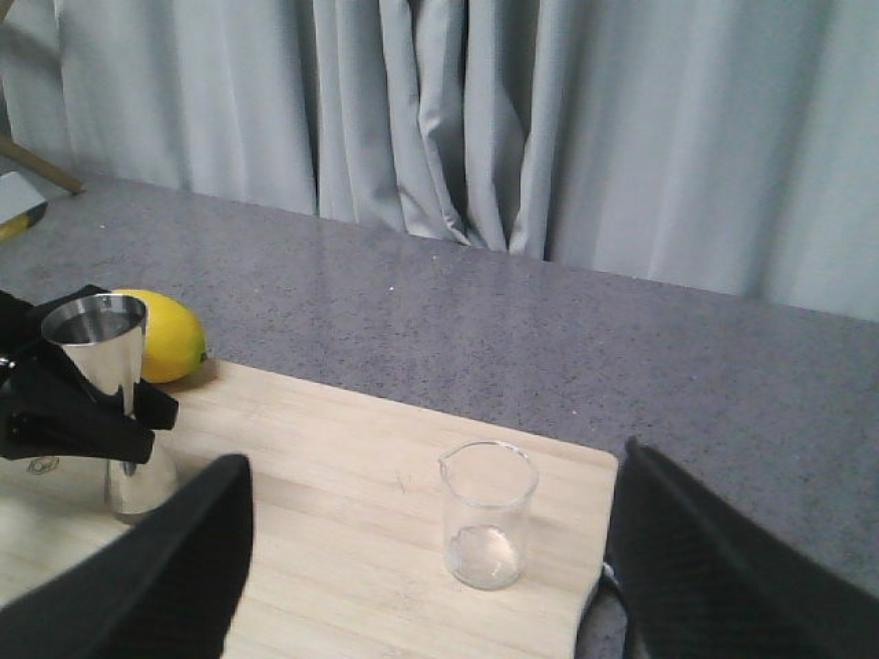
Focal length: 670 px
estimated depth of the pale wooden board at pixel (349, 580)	347mm
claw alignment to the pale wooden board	Left: 47mm and down: 178mm
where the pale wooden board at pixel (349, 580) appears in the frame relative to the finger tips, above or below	Below
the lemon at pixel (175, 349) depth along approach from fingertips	325mm
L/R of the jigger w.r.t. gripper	Left
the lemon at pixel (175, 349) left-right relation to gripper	Left
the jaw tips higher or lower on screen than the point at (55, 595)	Higher
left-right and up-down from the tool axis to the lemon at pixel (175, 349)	Left: 179mm and down: 112mm
